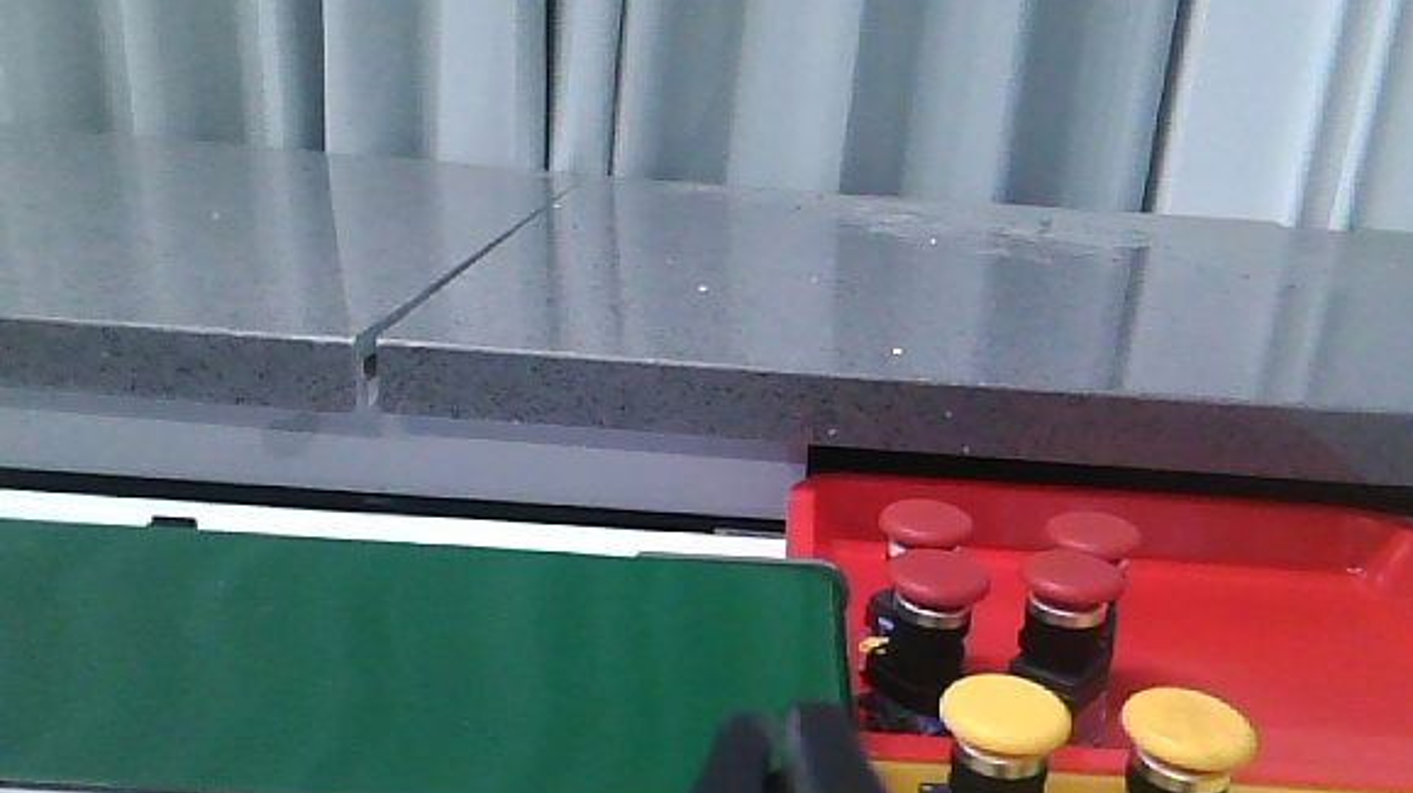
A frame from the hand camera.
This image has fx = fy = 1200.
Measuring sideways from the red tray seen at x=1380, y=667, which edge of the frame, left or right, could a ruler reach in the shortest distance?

right

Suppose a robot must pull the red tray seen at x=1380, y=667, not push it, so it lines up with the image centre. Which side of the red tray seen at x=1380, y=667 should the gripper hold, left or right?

left

